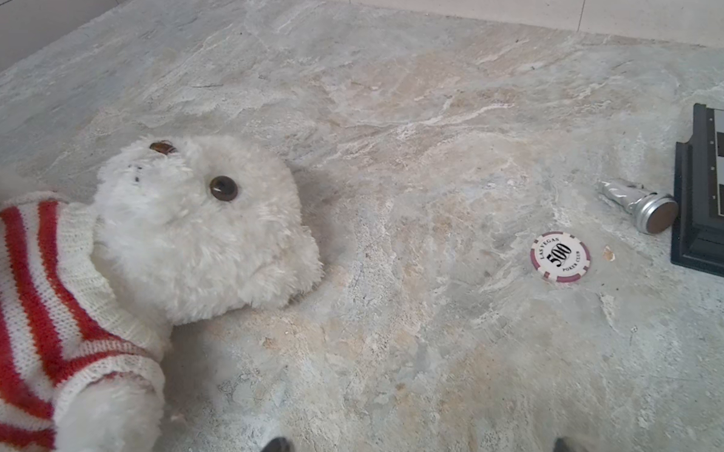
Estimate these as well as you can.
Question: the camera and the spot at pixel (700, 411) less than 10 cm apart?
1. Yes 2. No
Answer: 2

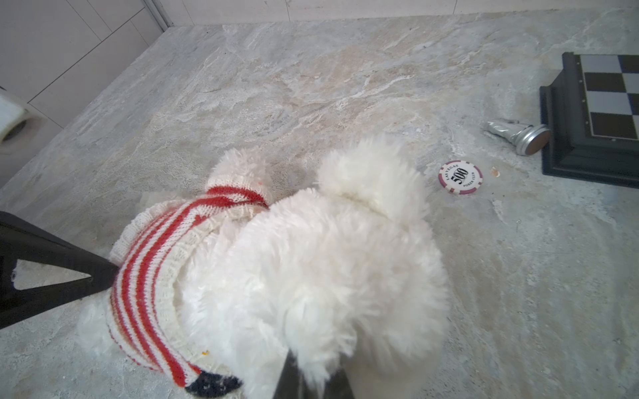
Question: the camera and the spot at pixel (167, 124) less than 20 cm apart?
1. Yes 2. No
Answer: 2

